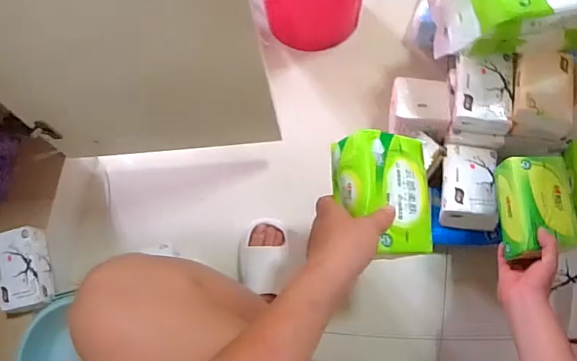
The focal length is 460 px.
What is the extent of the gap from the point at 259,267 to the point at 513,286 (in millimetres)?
383

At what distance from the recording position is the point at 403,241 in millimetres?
459

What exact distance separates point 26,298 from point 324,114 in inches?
23.62

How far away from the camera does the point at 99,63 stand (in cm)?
47.6

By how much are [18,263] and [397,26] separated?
817 millimetres

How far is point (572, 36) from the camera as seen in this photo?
1.784 ft

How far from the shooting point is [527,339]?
0.43 m

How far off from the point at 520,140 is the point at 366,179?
13.96 inches

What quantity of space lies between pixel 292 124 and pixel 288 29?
175mm

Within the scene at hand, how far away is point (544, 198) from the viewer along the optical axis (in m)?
0.52

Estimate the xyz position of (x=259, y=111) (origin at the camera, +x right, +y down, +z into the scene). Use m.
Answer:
(-0.038, -0.089, 0.582)

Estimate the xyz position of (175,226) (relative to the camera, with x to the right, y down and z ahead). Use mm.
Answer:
(-194, 82, 768)

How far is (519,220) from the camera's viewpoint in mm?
531

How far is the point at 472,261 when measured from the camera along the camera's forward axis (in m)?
0.73

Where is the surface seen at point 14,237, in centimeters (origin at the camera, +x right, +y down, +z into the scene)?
(-43.3, 10.1, 62.2)

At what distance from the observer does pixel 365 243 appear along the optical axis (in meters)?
0.39

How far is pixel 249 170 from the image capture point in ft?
2.63

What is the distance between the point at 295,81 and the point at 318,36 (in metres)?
0.10
